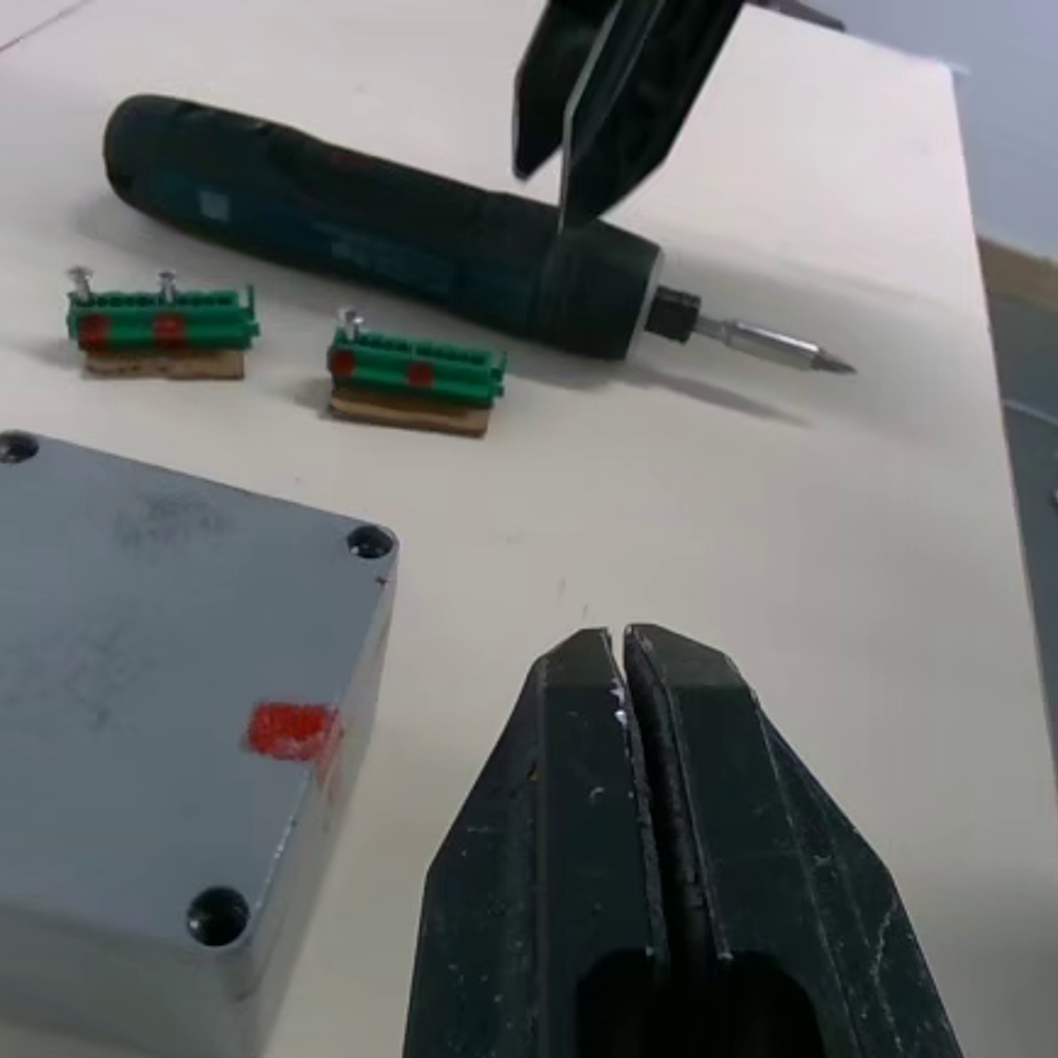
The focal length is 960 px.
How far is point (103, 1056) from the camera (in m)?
0.152
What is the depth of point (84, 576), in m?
0.150
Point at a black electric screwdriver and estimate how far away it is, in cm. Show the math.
Pixel: (264, 188)
Endpoints: (105, 139), (848, 368)
Size in pixels = sqrt((848 - 105)^2 + (368 - 139)^2) = 777 px
Actual size ≈ 24.5 cm
Distance from the camera = focal length * actual size / size in pixels = 960 * 24.5 / 777 = 30.3 cm
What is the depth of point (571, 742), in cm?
7.2
